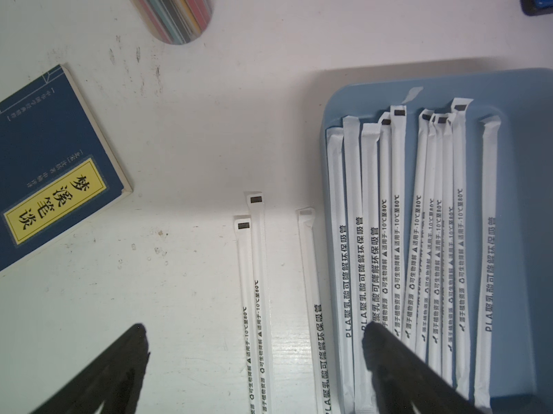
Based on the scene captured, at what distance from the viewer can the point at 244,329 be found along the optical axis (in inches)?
8.15

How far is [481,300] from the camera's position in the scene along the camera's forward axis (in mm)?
210

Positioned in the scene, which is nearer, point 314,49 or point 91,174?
point 91,174

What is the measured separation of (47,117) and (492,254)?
40.9cm

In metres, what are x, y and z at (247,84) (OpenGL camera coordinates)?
(-0.027, 0.106, -0.213)

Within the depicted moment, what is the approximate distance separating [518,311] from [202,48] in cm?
35.5

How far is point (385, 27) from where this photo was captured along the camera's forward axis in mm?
220

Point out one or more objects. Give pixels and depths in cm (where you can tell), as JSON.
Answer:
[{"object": "navy book", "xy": [15, 187], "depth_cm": 19.2}, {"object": "grey-blue storage box", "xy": [543, 215]}]

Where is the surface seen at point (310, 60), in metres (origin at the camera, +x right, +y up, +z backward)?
(0.031, 0.127, -0.216)

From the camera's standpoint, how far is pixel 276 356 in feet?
0.68

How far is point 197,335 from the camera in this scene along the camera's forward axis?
0.20m

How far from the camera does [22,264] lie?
0.655ft

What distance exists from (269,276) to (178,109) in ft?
0.55

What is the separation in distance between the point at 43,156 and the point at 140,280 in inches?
5.36

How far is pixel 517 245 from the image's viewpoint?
21.7cm

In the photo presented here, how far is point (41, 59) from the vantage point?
0.20 meters
